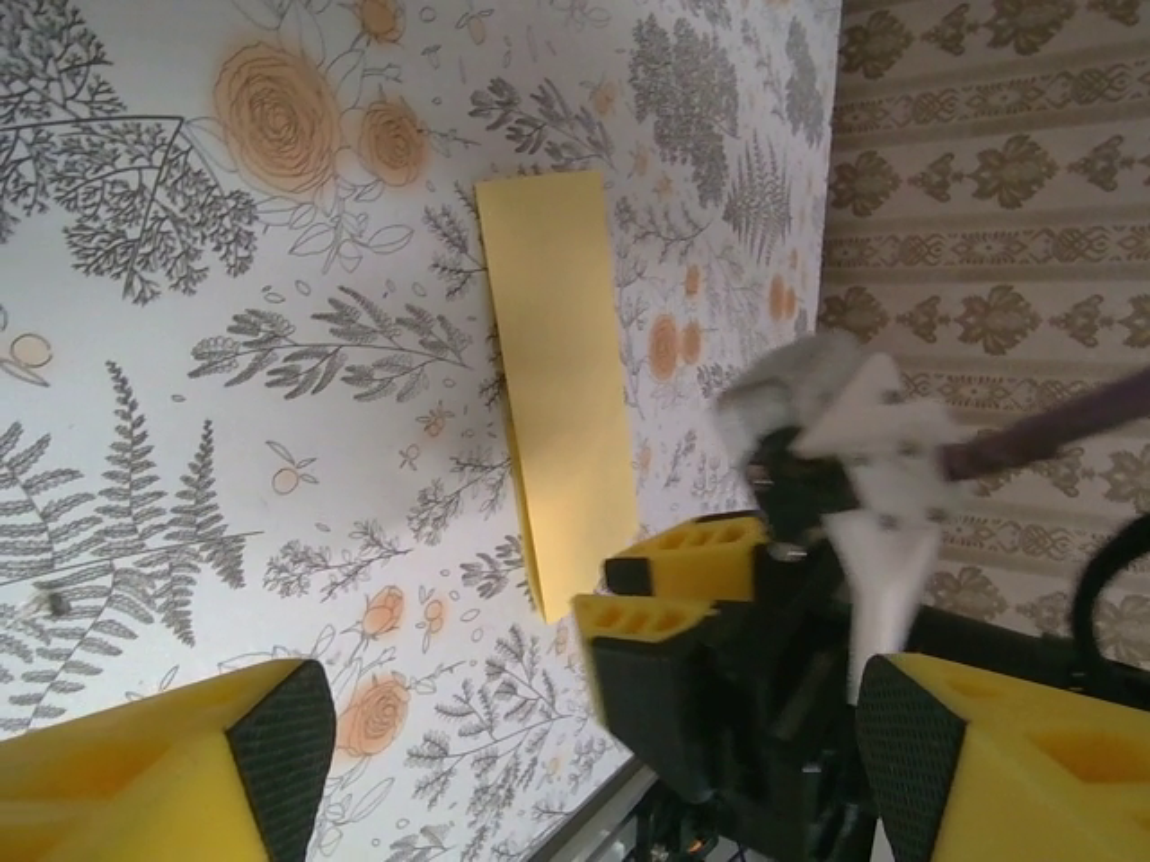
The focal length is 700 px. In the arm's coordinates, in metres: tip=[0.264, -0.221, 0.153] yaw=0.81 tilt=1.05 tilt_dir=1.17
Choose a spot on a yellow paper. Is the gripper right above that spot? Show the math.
Yellow paper: at (541, 223)
Spot straight below the gripper: (94, 538)
Offset right in the image ≈ 0.183 m
Offset up in the image ≈ 0.095 m
Image right, in the arm's axes = (cos(yaw), sin(yaw)) = (cos(0.81), sin(0.81)) = (0.689, 0.724)
Image up, in the arm's axes = (-sin(yaw), cos(yaw)) = (-0.724, 0.689)
Move = offset right × image right + offset up × image up = 0.183 × (0.689, 0.724) + 0.095 × (-0.724, 0.689) = (0.057, 0.198) m
Goal = tip + move = (0.264, -0.221) + (0.057, 0.198) = (0.321, -0.023) m
Length of the move = √(0.057² + 0.198²) = 0.206 m
Lined up (within 0.02 m)? 0.206 ≥ 0.02, so no
